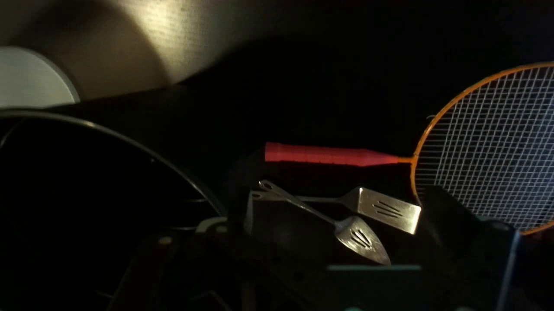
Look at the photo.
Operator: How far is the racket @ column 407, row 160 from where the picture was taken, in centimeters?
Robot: 48.8 centimeters
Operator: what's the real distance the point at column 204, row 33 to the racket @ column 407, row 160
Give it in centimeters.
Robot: 35.3 centimeters
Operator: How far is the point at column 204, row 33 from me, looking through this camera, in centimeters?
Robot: 44.7 centimeters
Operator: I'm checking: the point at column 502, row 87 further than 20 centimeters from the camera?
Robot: yep
